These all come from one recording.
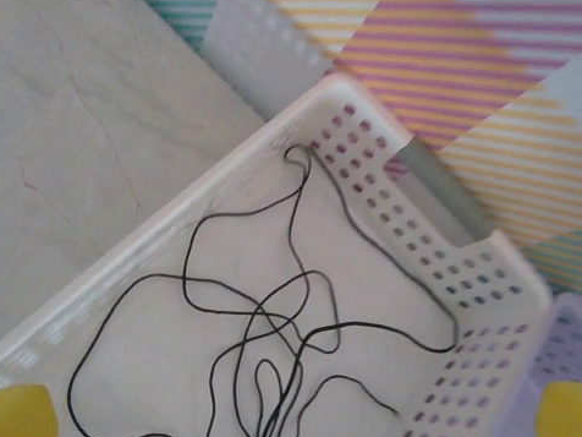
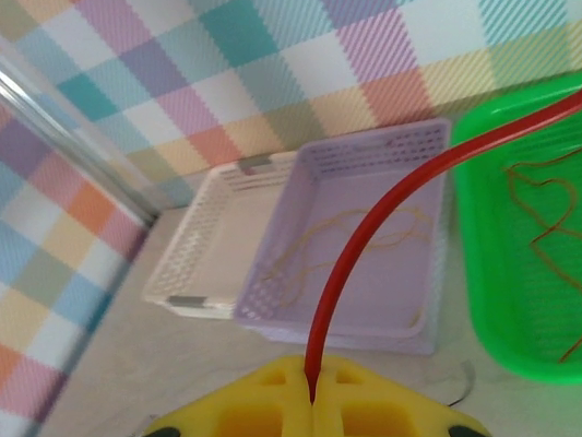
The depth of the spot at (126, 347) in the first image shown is 27 cm.
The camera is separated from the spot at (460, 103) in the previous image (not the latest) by 27 cm.
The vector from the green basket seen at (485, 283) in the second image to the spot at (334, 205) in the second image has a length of 34 cm.
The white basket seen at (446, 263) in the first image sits 34 cm from the camera.
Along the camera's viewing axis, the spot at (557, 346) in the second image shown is 42 cm out.
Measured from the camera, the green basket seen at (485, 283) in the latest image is 42 cm away.
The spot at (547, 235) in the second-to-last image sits 30 cm from the camera.
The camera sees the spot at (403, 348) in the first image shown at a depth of 34 cm.
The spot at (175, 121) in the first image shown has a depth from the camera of 34 cm.
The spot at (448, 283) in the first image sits 35 cm from the camera.
